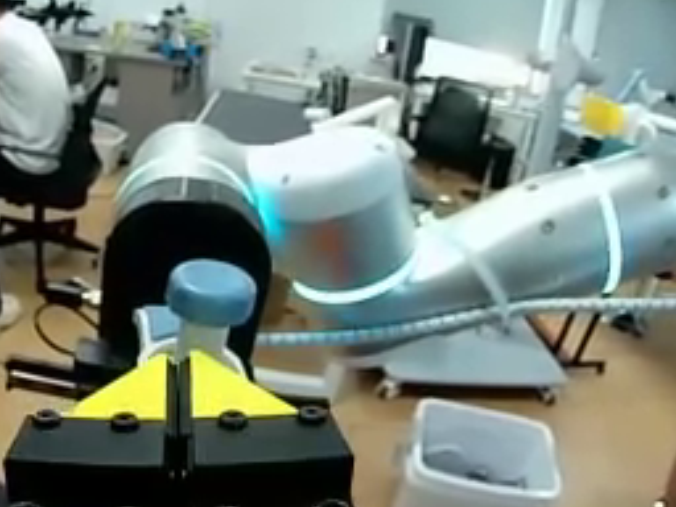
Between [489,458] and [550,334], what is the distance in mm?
1051

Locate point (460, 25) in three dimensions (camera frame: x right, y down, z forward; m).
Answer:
(1.258, -2.057, 4.937)

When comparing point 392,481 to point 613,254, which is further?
point 392,481

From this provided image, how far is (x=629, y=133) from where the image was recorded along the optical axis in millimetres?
3541

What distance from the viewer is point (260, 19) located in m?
4.51

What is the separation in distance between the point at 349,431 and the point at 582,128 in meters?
3.54

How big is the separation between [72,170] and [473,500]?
1.75 meters

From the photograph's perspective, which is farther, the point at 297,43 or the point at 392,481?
the point at 297,43

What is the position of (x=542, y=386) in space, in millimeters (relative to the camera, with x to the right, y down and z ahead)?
(858, 559, 2160)

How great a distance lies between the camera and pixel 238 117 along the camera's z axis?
1.93 metres

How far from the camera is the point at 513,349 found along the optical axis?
222.4cm

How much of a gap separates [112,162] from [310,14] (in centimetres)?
237.6

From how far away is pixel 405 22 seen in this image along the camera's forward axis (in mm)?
4790

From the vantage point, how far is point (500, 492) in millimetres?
1248

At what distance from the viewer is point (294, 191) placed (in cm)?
35.6

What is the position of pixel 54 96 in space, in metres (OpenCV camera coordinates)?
(-1.006, -0.554, 1.763)

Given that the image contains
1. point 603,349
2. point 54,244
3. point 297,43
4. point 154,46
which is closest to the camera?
point 54,244

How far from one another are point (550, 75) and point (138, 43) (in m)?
2.62

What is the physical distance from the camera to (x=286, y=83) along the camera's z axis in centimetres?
324.1

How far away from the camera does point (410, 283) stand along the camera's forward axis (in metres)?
0.39

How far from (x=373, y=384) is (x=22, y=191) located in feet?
4.85

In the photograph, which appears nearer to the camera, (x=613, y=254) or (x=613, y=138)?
(x=613, y=254)

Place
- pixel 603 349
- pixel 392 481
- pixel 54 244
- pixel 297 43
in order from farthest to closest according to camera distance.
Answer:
pixel 297 43, pixel 603 349, pixel 54 244, pixel 392 481
